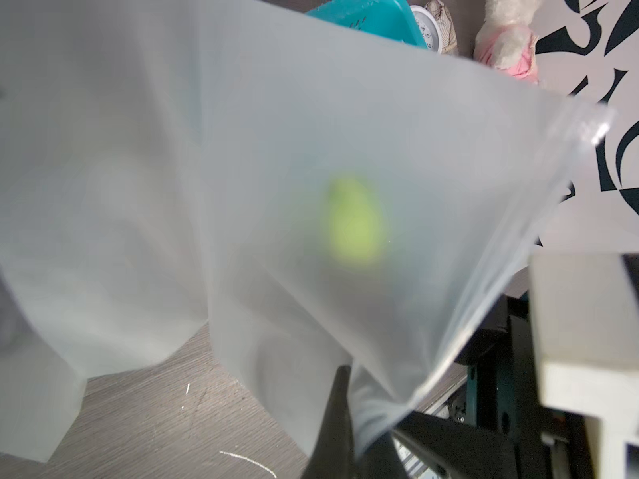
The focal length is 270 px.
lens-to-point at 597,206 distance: 0.482 metres.
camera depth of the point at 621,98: 0.417 metres.
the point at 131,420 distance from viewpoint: 0.267 metres.
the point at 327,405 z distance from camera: 0.077 metres.
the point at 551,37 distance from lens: 0.482 metres.
